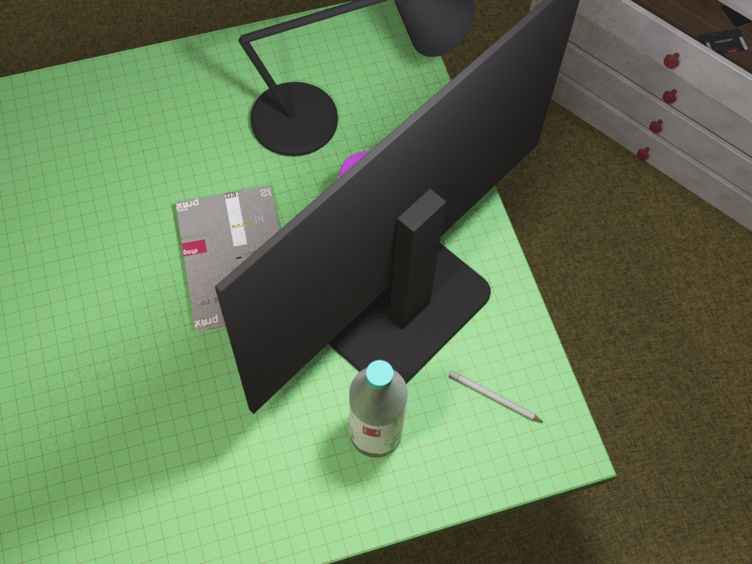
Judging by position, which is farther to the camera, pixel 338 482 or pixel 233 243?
pixel 233 243

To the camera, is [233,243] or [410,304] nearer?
[410,304]

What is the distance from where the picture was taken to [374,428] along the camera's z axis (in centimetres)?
117.3

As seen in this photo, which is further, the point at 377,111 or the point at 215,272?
the point at 377,111

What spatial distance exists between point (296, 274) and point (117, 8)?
68.79 inches

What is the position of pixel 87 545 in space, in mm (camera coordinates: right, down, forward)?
(-355, 324, 1222)

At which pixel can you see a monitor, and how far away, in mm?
(396, 225), 1133 mm

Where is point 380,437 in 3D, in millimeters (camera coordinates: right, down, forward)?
(6, 188, 1204)

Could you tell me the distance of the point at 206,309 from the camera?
1353 mm

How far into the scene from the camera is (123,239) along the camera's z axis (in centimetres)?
141.5

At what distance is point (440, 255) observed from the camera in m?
1.403

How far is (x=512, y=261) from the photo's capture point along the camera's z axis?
1412 millimetres

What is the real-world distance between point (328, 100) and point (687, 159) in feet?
3.398

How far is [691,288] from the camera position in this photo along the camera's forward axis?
2178 mm

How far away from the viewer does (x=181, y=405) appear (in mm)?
1305

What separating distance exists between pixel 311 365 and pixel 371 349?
0.271ft

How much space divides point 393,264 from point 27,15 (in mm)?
1678

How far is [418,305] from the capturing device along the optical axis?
1332 millimetres
